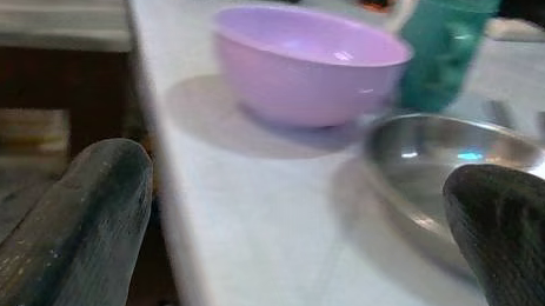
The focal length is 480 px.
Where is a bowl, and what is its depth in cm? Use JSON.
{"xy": [301, 67], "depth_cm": 28.3}
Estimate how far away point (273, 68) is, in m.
0.29
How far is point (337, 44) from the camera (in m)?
0.39
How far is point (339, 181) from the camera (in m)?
0.29
